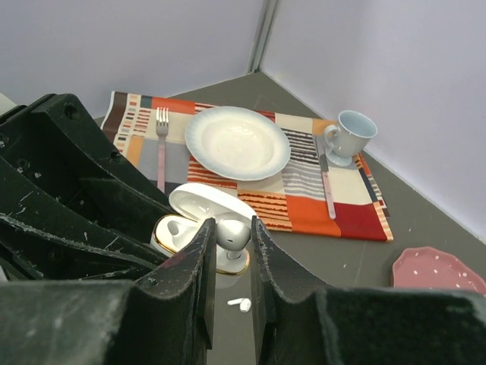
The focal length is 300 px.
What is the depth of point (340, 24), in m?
0.672
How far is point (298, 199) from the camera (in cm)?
56.1
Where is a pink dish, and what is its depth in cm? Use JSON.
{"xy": [429, 268], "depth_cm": 51.9}
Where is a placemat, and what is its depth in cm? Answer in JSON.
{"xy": [287, 199], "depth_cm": 55.4}
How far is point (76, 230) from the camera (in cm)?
13.8
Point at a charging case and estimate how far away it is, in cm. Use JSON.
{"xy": [198, 201], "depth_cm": 15.9}
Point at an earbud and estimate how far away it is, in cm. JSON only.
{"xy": [231, 231], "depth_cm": 12.7}
